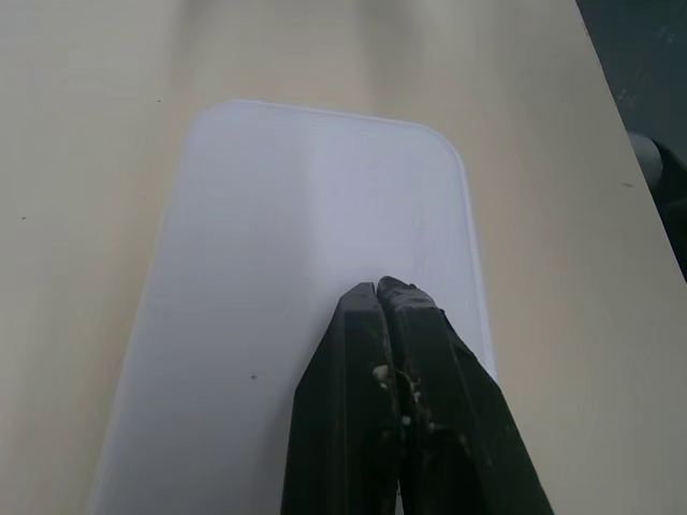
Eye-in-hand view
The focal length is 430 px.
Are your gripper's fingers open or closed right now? They are closed, with the tips together.
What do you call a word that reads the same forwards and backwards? A palindrome
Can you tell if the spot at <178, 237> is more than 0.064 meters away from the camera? Yes.
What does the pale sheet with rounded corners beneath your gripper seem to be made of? It seems to be made of plastic.
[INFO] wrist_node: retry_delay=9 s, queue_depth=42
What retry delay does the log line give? 9 s
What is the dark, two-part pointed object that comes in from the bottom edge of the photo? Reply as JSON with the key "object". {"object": "robot gripper"}
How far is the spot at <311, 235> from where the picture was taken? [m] 0.104 meters.
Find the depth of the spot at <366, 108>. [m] 0.154 meters.
